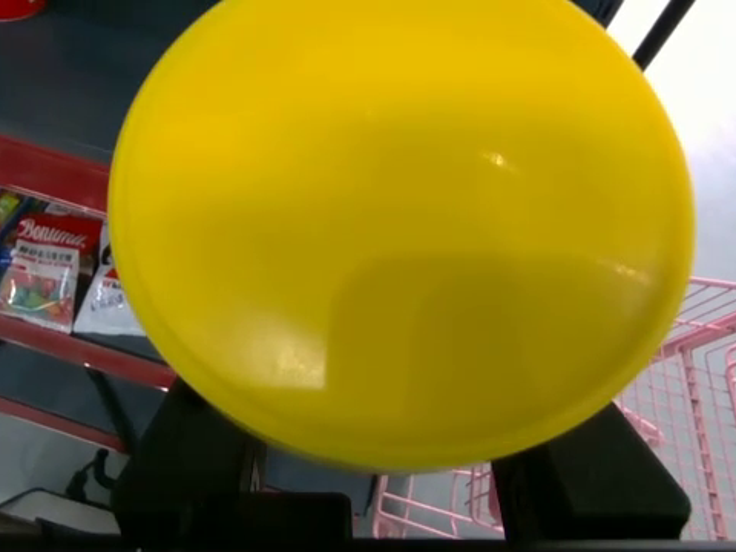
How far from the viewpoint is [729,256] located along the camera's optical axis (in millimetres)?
1845

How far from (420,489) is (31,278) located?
86.2 cm

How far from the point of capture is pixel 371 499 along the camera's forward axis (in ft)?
3.312

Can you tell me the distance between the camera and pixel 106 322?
0.690 meters

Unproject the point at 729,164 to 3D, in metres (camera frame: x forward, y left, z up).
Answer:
(2.069, -1.372, 0.426)

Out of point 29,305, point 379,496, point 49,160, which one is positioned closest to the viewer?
point 49,160

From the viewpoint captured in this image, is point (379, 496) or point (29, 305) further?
point (379, 496)

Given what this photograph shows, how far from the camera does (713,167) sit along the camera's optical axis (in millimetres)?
2048

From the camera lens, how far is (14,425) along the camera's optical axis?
1.054 m

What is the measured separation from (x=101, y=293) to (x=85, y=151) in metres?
0.420

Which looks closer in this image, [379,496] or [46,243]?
[46,243]

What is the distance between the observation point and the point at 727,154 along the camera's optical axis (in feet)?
6.875

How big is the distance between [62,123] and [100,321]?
41.5cm

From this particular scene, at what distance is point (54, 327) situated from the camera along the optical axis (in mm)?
687

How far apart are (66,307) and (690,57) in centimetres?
264.1

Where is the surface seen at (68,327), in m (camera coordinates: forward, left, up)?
(0.688, 0.428, -0.073)

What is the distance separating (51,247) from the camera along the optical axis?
27.63 inches

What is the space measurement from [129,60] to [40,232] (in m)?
0.440

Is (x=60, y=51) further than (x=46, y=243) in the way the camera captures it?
No

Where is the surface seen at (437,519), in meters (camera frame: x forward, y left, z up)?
(1.057, -0.138, -0.499)

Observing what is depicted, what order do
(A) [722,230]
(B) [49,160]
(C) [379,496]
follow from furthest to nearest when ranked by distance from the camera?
(A) [722,230]
(C) [379,496]
(B) [49,160]

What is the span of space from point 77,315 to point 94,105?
1.430 feet

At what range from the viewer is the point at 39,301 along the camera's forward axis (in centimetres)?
68.9
